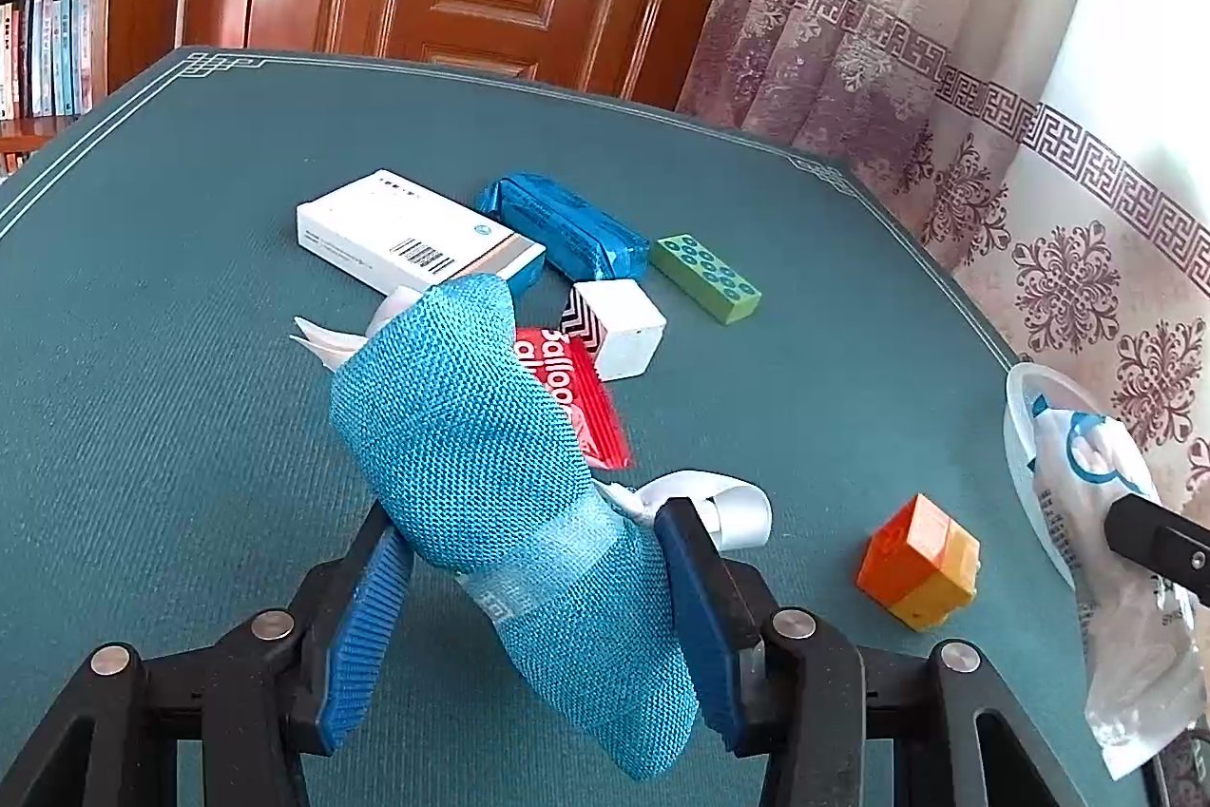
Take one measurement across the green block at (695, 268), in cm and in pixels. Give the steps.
Actual size ≈ 6.6 cm
Endpoints: (660, 238), (750, 316)
Size in the image = √((750 - 660)² + (316 - 238)²) = 119 px
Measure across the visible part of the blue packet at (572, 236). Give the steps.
Actual size ≈ 9.5 cm
Endpoints: (490, 184), (640, 280)
Size in the image = √((640 - 490)² + (280 - 184)²) = 178 px
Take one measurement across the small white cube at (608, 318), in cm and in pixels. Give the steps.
Actual size ≈ 4.5 cm
Endpoints: (578, 284), (648, 365)
Size in the image = √((648 - 578)² + (365 - 284)²) = 107 px
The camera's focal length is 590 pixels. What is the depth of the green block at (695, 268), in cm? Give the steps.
Depth = focal length · actual size / size in the image = 590 · 6.6 / 119 = 32.7 cm
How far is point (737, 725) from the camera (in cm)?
6.3
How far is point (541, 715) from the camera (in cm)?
13.6
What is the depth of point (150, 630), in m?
0.121
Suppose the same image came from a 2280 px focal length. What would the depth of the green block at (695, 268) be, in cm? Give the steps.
Depth = focal length · actual size / size in the image = 2280 · 6.6 / 119 = 126.5 cm
